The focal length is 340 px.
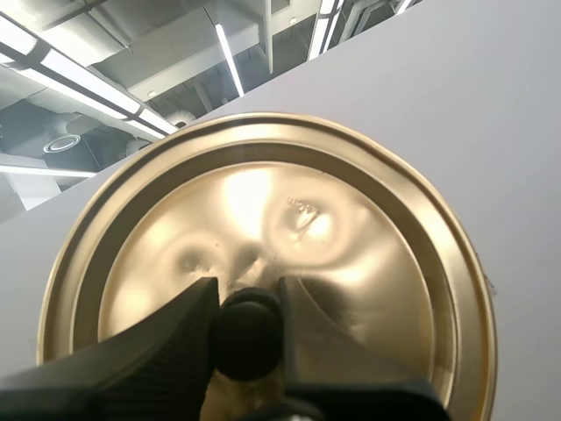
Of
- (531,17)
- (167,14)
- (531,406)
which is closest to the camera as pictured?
(531,406)

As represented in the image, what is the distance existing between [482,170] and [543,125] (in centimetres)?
7.9

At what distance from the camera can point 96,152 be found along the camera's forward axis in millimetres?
1711

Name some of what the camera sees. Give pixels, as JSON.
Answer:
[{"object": "gold lid", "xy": [263, 210]}]

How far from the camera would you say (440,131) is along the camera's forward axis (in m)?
0.338

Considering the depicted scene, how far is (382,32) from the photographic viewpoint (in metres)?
0.370

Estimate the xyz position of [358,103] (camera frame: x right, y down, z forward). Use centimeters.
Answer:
(7.3, -10.8, 34.6)

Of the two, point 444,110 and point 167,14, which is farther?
point 167,14

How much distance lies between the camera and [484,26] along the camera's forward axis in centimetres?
36.3

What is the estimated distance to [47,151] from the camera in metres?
1.609

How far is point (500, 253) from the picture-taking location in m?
0.308

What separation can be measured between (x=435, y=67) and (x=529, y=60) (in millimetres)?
97

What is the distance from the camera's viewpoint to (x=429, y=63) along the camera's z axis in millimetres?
355

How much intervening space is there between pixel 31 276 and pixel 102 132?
158.7 cm

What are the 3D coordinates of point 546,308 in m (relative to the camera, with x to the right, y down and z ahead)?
(0.224, 0.085, 0.291)

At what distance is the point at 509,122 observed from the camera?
0.337 meters

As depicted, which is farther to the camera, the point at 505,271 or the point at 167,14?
the point at 167,14

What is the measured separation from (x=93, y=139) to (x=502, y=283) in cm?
189.9
